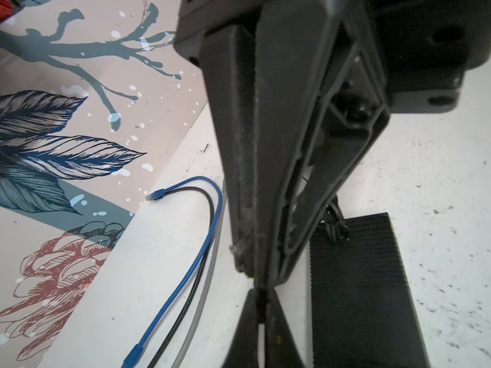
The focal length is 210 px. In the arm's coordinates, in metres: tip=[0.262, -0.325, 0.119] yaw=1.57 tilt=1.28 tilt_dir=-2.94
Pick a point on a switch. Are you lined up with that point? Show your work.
Switch: at (358, 286)
Spot straight below the gripper: (323, 329)
Offset right in the picture ≈ 0.031 m
Offset up in the picture ≈ 0.021 m
Picture right, in the arm's axes = (cos(yaw), sin(yaw)) = (cos(1.57), sin(1.57)) = (0.001, 1.000)
Picture up, in the arm's axes = (-sin(yaw), cos(yaw)) = (-1.000, 0.001)
Move = offset right × picture right + offset up × picture up = 0.031 × (0.001, 1.000) + 0.021 × (-1.000, 0.001) = (-0.021, 0.031) m
Goal = tip + move = (0.262, -0.325) + (-0.021, 0.031) = (0.241, -0.294) m
Distance to move = √((-0.021)² + 0.031²) = 0.037 m
Lined up (within 0.02 m)? 0.037 ≥ 0.02, so no
